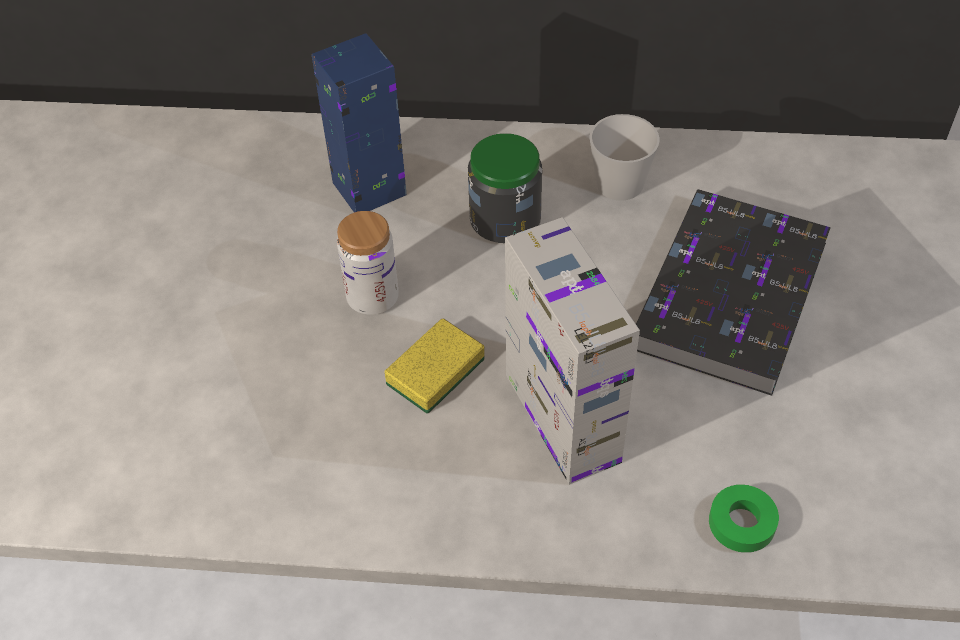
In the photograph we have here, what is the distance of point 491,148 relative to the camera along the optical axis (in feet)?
4.76

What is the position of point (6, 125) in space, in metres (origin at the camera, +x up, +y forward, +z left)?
(0.266, 1.657, 0.647)

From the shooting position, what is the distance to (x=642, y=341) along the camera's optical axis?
1.38m

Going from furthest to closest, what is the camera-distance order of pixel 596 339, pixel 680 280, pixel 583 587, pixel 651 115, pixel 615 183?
1. pixel 651 115
2. pixel 615 183
3. pixel 680 280
4. pixel 583 587
5. pixel 596 339

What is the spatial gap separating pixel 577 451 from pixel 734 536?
18.0cm

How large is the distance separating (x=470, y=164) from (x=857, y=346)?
501mm

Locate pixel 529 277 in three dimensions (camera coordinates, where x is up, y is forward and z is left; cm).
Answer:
(4.1, 116.6, -4.8)

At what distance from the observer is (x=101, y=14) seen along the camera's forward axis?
1799 mm

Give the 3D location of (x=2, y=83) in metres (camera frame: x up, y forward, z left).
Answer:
(0.376, 1.925, 0.759)

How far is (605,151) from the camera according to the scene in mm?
1555

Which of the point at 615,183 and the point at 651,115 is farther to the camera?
the point at 651,115

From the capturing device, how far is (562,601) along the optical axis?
1.87 metres

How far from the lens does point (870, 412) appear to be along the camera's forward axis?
134.1cm

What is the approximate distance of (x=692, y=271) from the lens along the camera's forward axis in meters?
1.43

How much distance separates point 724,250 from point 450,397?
378 millimetres

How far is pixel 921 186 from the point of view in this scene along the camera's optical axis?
155.0 centimetres

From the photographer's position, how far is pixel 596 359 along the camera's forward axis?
112.7cm

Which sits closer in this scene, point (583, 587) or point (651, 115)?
point (583, 587)

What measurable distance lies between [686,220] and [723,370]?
21.6 centimetres

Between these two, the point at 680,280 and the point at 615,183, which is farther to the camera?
the point at 615,183

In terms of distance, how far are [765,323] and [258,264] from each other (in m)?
0.61

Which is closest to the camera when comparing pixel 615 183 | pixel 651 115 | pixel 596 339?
pixel 596 339

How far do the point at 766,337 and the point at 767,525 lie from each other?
234 millimetres
